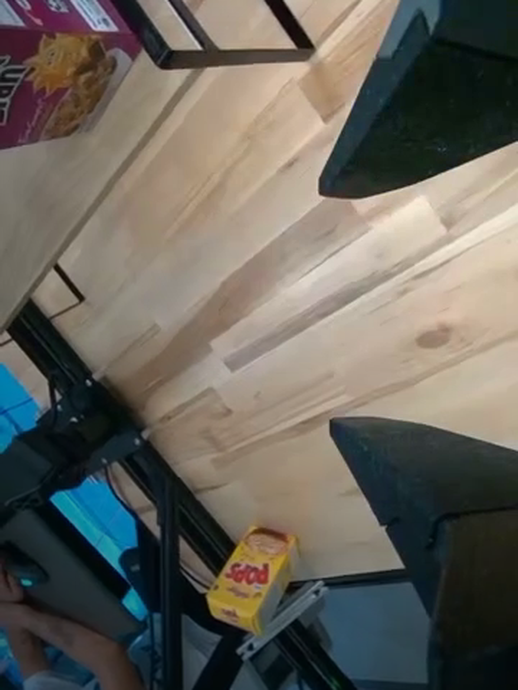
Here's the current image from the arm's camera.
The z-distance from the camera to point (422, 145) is 82 mm.
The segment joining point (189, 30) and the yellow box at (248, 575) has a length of 575 mm.
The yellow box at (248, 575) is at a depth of 589 mm.
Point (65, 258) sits 587 mm from the camera.
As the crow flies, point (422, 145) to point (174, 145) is 405 mm.
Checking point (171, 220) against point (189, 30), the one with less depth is point (189, 30).
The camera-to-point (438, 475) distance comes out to 70 mm.
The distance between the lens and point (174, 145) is 442 mm.
